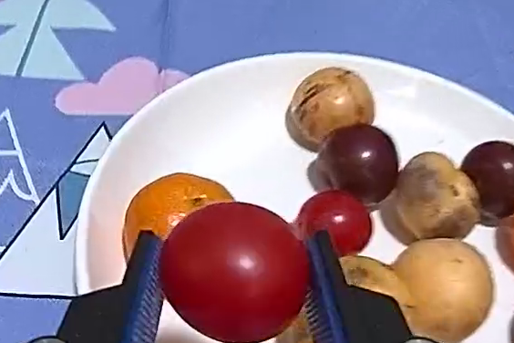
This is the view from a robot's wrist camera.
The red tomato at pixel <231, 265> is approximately 3.0 cm in width.
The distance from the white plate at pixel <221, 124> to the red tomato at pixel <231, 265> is 17.7 cm.
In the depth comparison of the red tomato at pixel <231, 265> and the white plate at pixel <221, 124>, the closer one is the red tomato.
